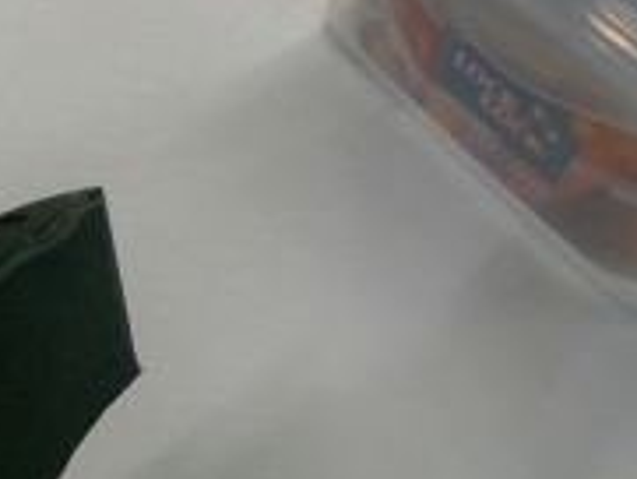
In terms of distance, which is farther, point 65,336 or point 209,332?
point 209,332

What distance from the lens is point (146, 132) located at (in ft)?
0.550

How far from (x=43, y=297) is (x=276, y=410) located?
65 mm

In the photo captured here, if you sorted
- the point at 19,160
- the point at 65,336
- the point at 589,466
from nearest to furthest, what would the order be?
1. the point at 65,336
2. the point at 589,466
3. the point at 19,160

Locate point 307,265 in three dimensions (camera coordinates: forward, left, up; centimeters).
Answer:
(15.4, 0.1, -0.5)

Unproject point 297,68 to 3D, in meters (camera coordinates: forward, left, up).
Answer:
(0.182, 0.004, 0.040)

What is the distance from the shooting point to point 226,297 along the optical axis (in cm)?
14.9

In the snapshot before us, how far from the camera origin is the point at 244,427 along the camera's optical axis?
135 millimetres

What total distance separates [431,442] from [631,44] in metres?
0.077

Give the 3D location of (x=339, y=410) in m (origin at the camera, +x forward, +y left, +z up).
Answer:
(0.139, -0.004, -0.031)

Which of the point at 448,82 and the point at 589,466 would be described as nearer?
the point at 589,466

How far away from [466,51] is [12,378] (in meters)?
0.112

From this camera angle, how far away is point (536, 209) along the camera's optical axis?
6.51 inches

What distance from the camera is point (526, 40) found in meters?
0.140

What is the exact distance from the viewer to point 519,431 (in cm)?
13.9

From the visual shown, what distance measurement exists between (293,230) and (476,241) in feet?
0.128

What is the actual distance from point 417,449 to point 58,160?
9.0 cm

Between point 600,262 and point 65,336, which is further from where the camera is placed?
point 600,262

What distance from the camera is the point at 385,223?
162 mm

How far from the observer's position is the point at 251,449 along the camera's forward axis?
13.3 cm

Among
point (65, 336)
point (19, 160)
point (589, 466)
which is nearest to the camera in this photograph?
point (65, 336)

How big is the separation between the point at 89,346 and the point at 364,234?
0.262 feet

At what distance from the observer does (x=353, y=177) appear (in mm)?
167
